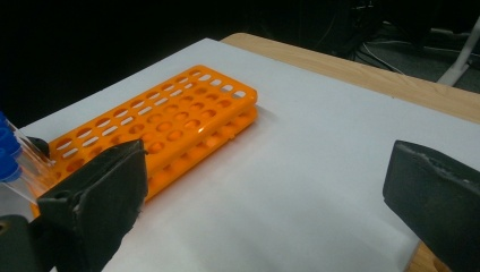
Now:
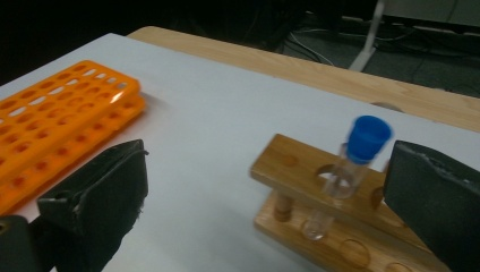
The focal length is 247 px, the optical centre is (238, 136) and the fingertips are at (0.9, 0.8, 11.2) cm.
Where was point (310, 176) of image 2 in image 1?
out of view
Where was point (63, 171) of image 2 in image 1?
[181, 174]
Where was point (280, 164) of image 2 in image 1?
out of view
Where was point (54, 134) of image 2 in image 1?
[184, 138]
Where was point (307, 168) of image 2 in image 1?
out of view
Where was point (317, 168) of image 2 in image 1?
out of view
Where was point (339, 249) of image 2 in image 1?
out of view
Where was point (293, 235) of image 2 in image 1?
out of view
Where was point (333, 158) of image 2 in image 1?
out of view
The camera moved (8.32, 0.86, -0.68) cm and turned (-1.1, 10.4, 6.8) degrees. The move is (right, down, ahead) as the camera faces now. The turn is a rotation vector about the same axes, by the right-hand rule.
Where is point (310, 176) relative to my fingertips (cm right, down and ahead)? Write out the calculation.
In image 1: out of view, so can't triangulate
Estimated depth ≈ 13.8 cm
Right of the camera = (x - centre x) × depth / focal length = (310 - 238) × 13.8 / 247 = 4.0 cm
Down from the camera = (y - centre y) × depth / focal length = (176 - 136) × 13.8 / 247 = 2.2 cm
From the fingertips = (right, down, depth) - fingertips = (4.0, 2.2, 13.8) - (0.9, 0.8, 11.2) = (3.1, 1.4, 2.6) cm
Between the fingers? no
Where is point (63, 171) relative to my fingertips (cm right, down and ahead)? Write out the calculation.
In image 1: (181, 174)
Lens distortion: small
Without the rotation = (181, 174) rotated by (1.1, -10.4, -6.8) degrees = (137, 181)
Disparity in x = 137 - 63 = 74 px
Pixels from centre = 137 - 238 = -101 px
Depth = (focal length × move right - pixels from centre × move ahead) / disparity = (247 × 8.32 - (-101) × (-0.68)) / 74 = (2055.04 - 68.68) / 74 = 1986.36 / 74 = 26.8 cm
Right of the camera ≈ -19.2 cm
Down from the camera ≈ 3.9 cm
From the fingertips = (right, down, depth) - fingertips = (-19.2, 3.9, 26.8) - (0.9, 0.8, 11.2) = (-20.1, 3.1, 15.6) cm
Between the fingers? no
